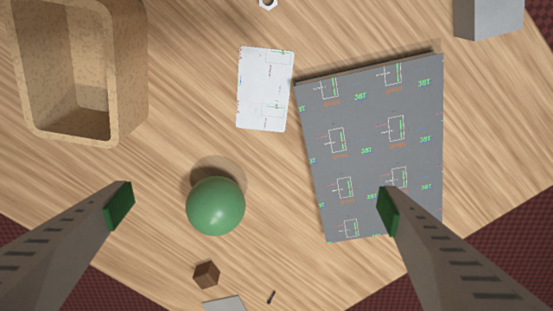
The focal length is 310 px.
(1) Q: lateral offset of the bin located at (x=77, y=67) from the end effector's fingertips. I need it in mm. Roughly is fine. Answer in JSON. Positive means right.
Solution: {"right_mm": -196}
(2) Q: lateral offset of the block located at (x=486, y=18) from the end effector's fingertips. I need it in mm. Roughly is fine. Answer in JSON. Count right as positive.
Solution: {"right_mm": 177}
(3) Q: lateral offset of the block located at (x=206, y=275) from the end effector's fingertips. I need it in mm. Roughly is fine. Answer in JSON. Count right as positive.
Solution: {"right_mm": -87}
(4) Q: lateral offset of the ball located at (x=215, y=206) from the end effector's fingertips. I need it in mm. Roughly is fine. Answer in JSON. Positive means right.
Solution: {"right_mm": -57}
(5) Q: lateral offset of the book located at (x=373, y=139) from the end effector's fingertips. I need it in mm. Roughly is fine. Answer in JSON. Use signs: + is right.
Solution: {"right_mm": 105}
